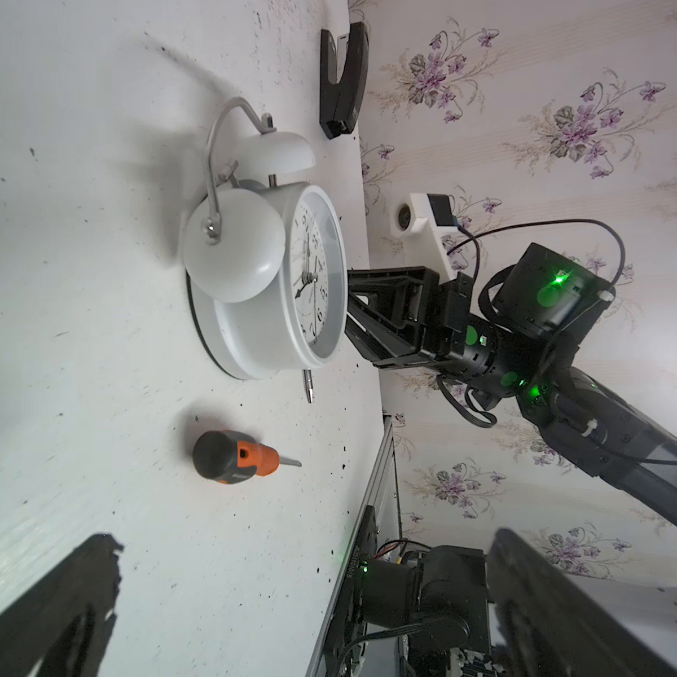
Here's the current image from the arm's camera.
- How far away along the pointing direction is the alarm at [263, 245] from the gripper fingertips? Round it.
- Around 4 inches
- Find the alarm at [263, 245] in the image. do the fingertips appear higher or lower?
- Lower
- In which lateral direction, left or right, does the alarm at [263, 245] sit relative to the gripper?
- Left
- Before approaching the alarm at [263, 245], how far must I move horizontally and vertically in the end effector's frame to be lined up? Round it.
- Left: 1 inch, up: 2 inches
